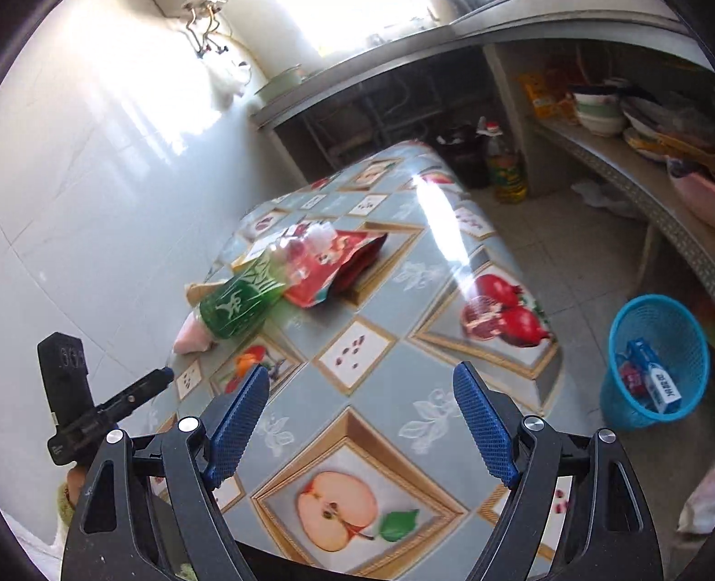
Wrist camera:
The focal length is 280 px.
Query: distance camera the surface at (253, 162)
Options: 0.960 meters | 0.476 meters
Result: 0.960 meters
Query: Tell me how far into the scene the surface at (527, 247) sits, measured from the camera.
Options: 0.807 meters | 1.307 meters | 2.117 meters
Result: 0.807 meters
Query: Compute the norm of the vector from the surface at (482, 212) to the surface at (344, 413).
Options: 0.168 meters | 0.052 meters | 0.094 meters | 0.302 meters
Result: 0.302 meters
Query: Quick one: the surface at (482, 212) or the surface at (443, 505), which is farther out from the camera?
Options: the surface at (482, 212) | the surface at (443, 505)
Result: the surface at (482, 212)
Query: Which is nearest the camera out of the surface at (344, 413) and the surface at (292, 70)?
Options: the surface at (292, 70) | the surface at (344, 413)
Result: the surface at (344, 413)
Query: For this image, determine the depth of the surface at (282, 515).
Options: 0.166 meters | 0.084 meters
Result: 0.166 meters
